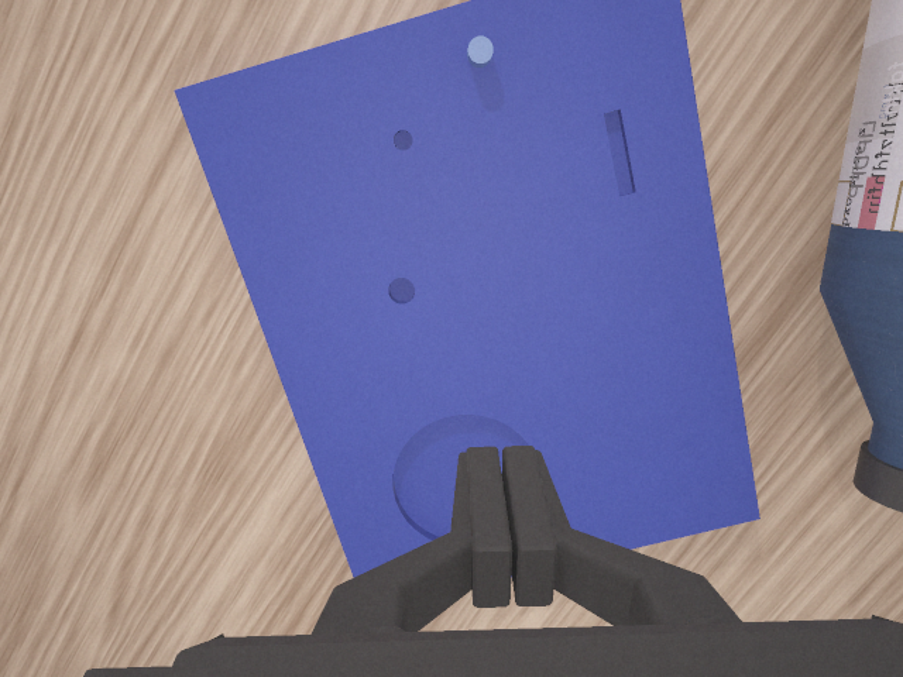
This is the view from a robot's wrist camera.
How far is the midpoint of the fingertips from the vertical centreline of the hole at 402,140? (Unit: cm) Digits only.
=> 7.3
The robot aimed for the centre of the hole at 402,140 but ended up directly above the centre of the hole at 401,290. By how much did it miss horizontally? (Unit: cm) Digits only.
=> 4.8
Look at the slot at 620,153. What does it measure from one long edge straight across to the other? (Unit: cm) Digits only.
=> 0.5
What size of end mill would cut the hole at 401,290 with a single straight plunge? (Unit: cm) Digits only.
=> 0.9
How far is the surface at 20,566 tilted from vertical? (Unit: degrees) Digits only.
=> 90
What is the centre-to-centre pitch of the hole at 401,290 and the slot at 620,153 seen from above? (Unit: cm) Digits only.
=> 8.3
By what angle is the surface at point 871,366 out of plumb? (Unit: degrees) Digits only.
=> 9
